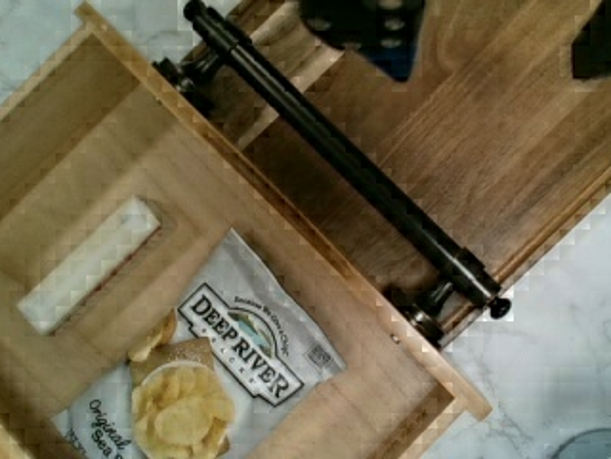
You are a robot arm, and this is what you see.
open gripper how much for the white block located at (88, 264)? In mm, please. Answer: 28 mm, roughly.
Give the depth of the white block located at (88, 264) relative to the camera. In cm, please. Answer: Depth: 41.5 cm.
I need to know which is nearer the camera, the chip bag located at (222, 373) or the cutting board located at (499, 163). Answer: The closer one is the chip bag.
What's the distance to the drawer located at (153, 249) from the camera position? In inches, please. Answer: That's 17.7 in.
